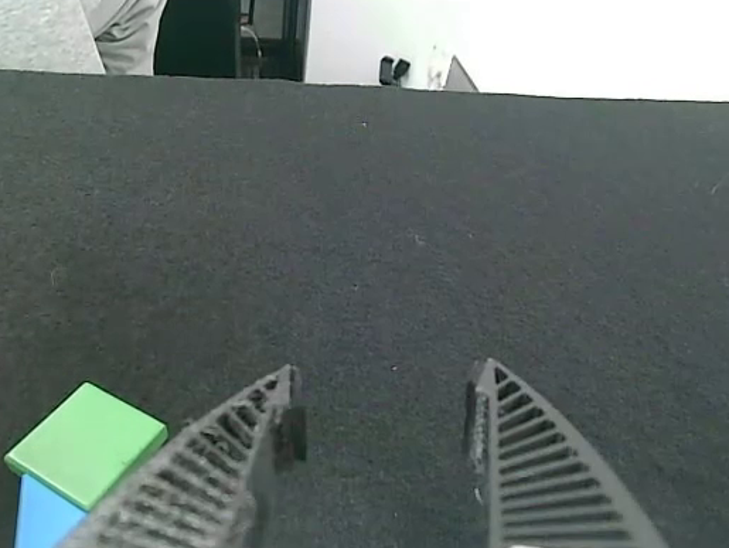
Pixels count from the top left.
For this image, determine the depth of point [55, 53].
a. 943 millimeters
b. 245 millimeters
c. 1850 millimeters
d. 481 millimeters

d

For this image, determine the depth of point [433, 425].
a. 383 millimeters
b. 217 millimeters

b

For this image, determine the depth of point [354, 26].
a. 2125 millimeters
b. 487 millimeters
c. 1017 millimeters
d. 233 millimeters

c

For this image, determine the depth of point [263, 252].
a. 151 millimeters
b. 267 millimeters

b

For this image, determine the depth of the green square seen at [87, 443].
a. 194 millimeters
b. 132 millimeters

a

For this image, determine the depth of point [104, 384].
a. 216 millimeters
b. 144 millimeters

a

